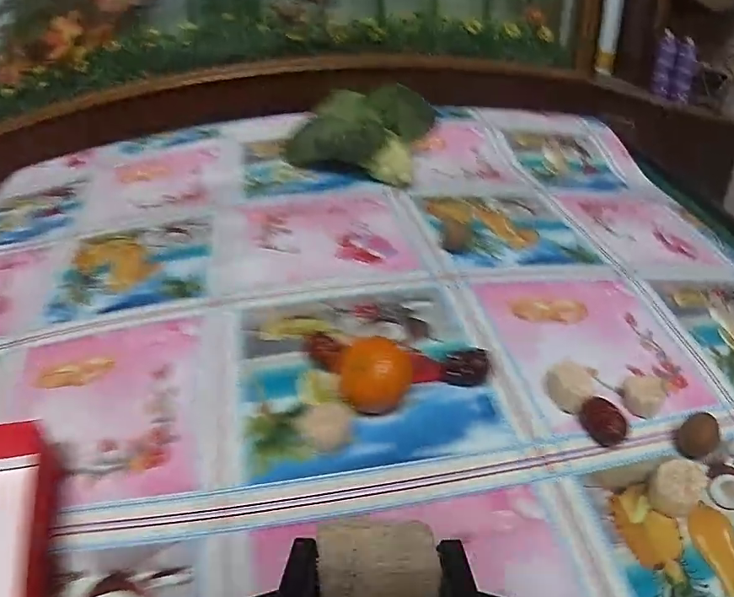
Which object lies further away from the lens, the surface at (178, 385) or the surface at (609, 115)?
The surface at (609, 115).
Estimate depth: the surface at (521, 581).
0.165 meters.
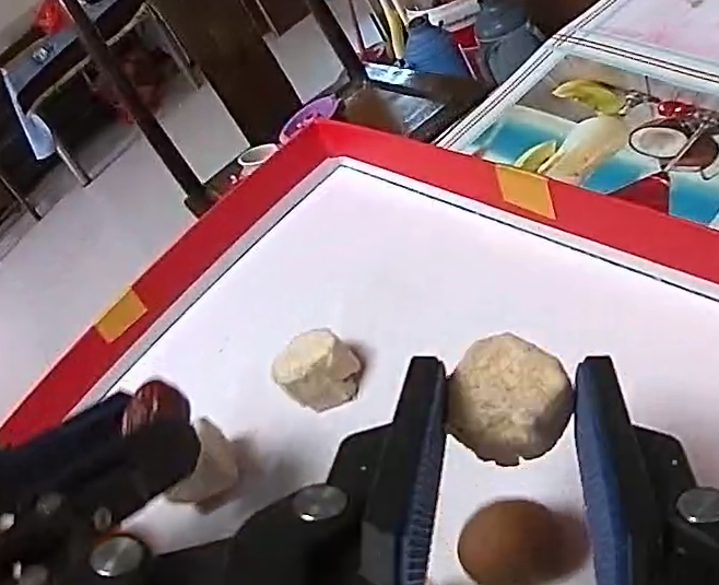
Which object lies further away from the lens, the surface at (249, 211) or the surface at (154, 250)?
The surface at (154, 250).
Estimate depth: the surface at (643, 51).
0.279 meters.
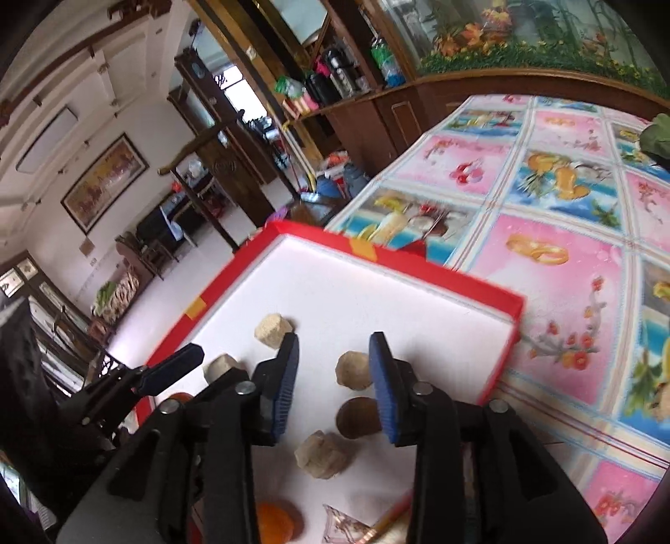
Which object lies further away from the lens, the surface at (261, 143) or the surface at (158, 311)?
The surface at (158, 311).
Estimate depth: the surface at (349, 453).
0.115 meters.
